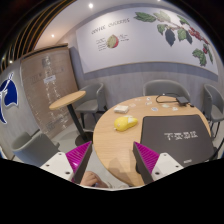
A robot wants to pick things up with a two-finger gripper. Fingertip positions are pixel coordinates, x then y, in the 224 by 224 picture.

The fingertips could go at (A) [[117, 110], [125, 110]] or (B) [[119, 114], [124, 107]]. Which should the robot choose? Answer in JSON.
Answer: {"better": "B", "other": "too_narrow"}

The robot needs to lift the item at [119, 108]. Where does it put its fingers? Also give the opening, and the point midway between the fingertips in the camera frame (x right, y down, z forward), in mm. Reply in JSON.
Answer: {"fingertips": [[123, 113], [128, 108]], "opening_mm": 53, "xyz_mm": [69, -4, 424]}

